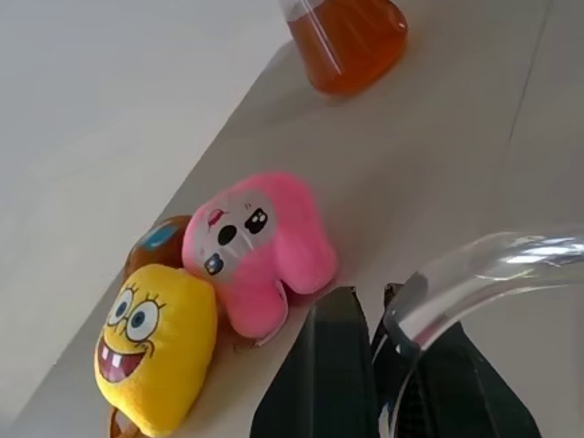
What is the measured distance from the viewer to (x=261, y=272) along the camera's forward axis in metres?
0.290

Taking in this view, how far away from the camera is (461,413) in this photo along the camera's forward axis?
0.206 ft

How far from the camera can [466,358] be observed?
0.230 feet

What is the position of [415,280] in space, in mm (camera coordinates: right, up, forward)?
(19, -10, 81)

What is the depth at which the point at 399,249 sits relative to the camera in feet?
0.901

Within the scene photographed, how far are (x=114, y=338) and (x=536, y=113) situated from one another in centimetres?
25.9

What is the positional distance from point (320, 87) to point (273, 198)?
0.622 ft

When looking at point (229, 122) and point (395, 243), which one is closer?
point (395, 243)

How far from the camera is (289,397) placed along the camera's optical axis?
0.066 metres

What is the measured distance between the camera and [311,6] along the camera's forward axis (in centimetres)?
41.9

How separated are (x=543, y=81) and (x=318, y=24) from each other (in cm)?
19.0

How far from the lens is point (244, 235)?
0.294 m

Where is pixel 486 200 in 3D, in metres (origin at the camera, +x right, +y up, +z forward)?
(0.096, 0.009, 0.259)

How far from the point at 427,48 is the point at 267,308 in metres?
0.259

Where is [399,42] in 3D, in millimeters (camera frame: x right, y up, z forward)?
(87, 142, 434)

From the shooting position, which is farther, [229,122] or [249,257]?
[229,122]

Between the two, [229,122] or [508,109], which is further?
[229,122]

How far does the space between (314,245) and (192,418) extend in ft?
0.384

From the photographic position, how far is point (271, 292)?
0.953 feet

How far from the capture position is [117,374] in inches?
11.07

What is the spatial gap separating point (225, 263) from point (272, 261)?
0.090 feet
